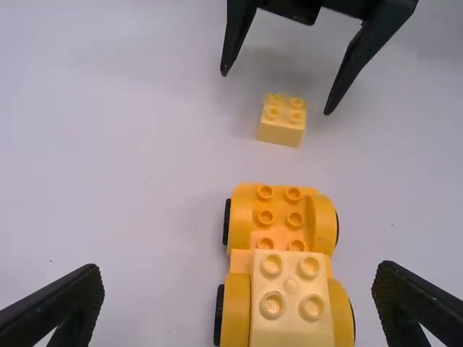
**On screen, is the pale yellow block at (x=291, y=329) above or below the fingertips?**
Below.

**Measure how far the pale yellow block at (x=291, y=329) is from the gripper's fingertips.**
Approximately 3.7 centimeters.

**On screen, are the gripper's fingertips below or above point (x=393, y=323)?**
Above.

